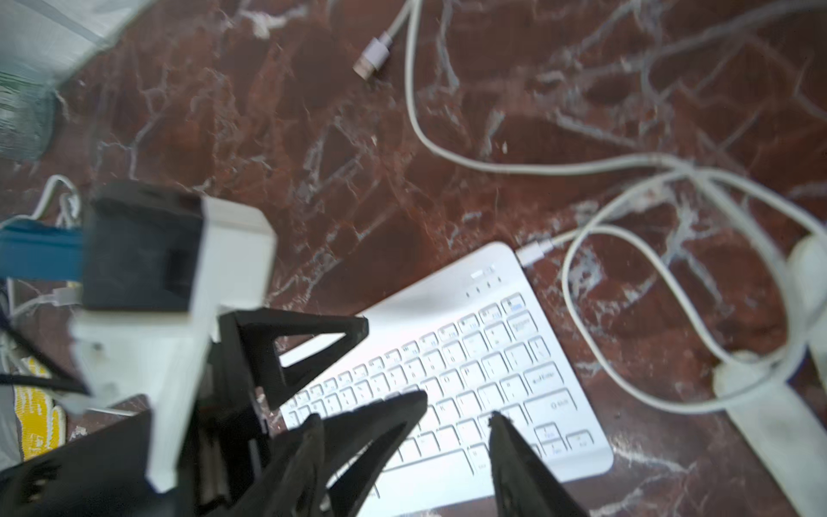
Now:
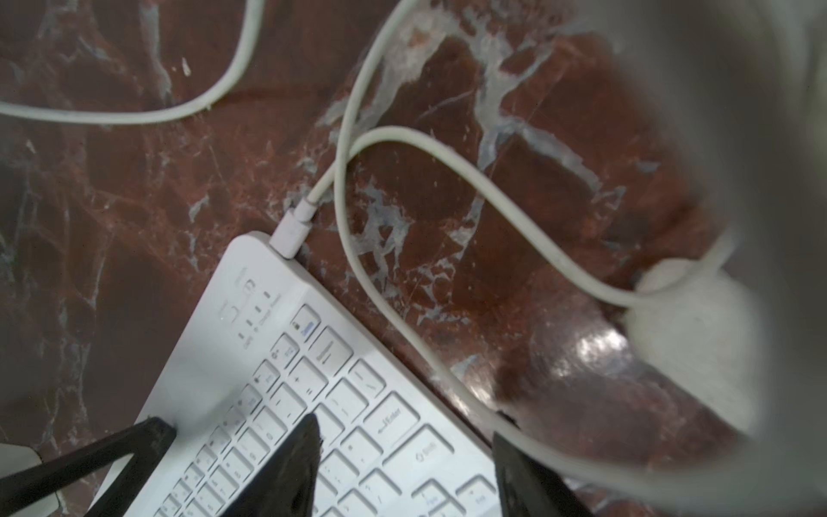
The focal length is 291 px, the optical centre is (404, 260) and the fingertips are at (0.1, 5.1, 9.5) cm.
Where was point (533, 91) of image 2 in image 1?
[702, 243]
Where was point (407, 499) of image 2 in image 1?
[531, 429]
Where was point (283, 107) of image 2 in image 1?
[555, 191]
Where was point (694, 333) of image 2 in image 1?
[751, 389]
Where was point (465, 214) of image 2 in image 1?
[638, 285]
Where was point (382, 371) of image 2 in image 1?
[551, 348]
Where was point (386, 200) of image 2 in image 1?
[594, 260]
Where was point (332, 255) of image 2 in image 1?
[546, 274]
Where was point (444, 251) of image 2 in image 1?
[617, 299]
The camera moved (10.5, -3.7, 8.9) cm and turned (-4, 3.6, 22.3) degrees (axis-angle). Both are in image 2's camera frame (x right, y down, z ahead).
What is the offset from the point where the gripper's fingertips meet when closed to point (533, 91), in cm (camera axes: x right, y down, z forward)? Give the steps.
Same point in image 1: (702, 243)
Lens distortion: small
With the camera's turn undone = (702, 243) rotated by (4, -3.6, -22.3) degrees = (642, 120)
Shift in x = 642 − 533 = 109 px
Pixels from centre = 642 − 404 = 238 px
Depth = (focal length × move right − pixels from centre × move ahead) ÷ shift = (291 × 10.5 − 238 × 8.9) ÷ 109 = (3055.5 − 2118.2) ÷ 109 = 937.3 ÷ 109 = 8.6 cm
Right of the camera ≈ 3.9 cm
Down from the camera ≈ -4.7 cm
Offset = (right, down, depth) − fingertips = (3.9, -4.7, 8.6) − (0.1, 5.1, 9.5) = (3.8, -9.8, -0.9) cm
Between the fingers? no
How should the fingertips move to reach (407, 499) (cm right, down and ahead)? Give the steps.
Same point in image 1: (531, 429)
Lens distortion: small
With the camera's turn undone = (531, 429) rotated by (4, -3.6, -22.3) degrees = (554, 346)
Shift in y = 346 − 499 = -153 px
Pixels from centre = 346 − 260 = 86 px
Depth = (focal length × move down − pixels from centre × move ahead) ÷ shift = (291 × (-3.7) − 86 × 8.9) ÷ (-153) = (-1076.7 − 765.4) ÷ (-153) = -1842.1 ÷ (-153) = 12.0 cm
Right of the camera ≈ 0.1 cm
Down from the camera ≈ 9.2 cm
Offset = (right, down, depth) − fingertips = (0.1, 9.2, 12.0) − (0.1, 5.1, 9.5) = (0.0, 4.1, 2.5) cm
Between the fingers? no
